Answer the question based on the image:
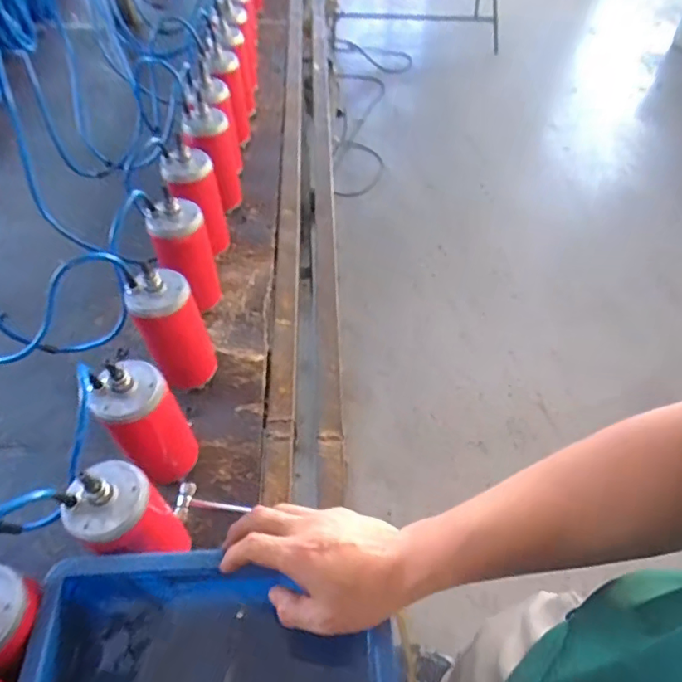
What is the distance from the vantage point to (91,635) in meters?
0.47

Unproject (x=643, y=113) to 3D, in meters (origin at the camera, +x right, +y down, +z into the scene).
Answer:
(1.398, -1.053, 2.426)

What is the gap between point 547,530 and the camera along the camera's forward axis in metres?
0.38

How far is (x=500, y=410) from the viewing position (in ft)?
5.19

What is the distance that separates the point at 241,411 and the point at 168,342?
135 millimetres

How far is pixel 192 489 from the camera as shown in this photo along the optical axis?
2.053ft

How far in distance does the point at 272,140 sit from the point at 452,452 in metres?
0.97

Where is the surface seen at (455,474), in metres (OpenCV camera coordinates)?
(0.320, 0.376, 1.472)

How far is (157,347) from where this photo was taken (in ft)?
2.20

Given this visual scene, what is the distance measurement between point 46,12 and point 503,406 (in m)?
1.41

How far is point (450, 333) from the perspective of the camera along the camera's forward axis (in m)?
1.75

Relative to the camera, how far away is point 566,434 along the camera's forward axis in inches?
59.92

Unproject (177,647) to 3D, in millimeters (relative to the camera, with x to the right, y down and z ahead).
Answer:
(-152, 284, 486)

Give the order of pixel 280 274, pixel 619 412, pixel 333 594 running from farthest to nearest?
pixel 619 412
pixel 280 274
pixel 333 594

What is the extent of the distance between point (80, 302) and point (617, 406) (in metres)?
1.44

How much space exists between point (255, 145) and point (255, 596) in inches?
35.05

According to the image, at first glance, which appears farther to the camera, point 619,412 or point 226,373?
point 619,412

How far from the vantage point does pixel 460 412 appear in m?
1.58

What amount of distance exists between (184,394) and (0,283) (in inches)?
15.49

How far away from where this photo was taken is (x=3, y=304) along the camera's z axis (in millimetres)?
847

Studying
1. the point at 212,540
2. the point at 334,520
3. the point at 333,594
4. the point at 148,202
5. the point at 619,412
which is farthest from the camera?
the point at 619,412

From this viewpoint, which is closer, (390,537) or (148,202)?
(390,537)

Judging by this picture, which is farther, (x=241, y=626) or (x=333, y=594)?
(x=241, y=626)
